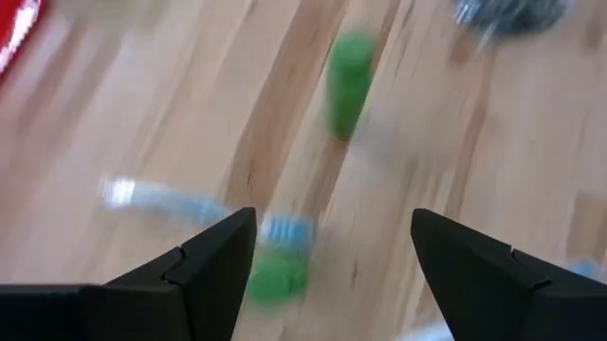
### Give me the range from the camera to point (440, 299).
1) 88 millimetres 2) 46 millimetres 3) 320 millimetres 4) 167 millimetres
1) 88 millimetres

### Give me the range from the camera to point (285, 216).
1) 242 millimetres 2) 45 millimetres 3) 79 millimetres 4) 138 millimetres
1) 242 millimetres

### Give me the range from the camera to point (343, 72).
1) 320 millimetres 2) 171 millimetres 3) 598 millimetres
2) 171 millimetres

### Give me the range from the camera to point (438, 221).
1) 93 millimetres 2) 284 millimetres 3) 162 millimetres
1) 93 millimetres

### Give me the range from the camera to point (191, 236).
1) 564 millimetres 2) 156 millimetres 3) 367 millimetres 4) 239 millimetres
4) 239 millimetres

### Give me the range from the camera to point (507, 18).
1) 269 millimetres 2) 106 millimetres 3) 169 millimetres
1) 269 millimetres

